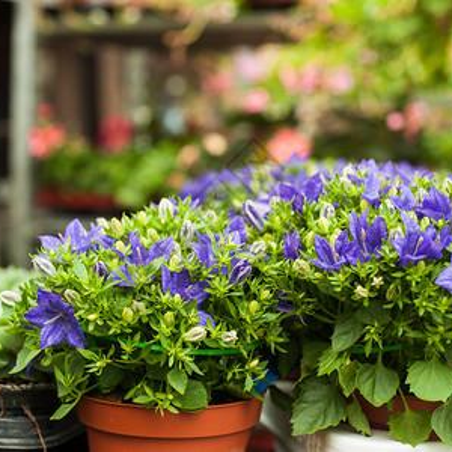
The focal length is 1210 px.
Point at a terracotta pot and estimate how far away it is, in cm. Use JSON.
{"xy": [415, 406], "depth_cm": 82.9}
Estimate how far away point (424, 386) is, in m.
0.78
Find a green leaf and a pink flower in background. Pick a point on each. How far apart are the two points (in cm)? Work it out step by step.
Green leaf: pixel (317, 407), depth ≈ 82.0 cm
Pink flower in background: pixel (288, 145), depth ≈ 239.1 cm
Gap across the image ≈ 30.1 cm
Depth gap = 239.1 - 82.0 = 157.1 cm
Distance = √(gap across the image² + depth gap²) = √(30.1² + 157.1²) = 160.0 cm
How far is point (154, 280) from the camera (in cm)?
80.9
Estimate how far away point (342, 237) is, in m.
0.79
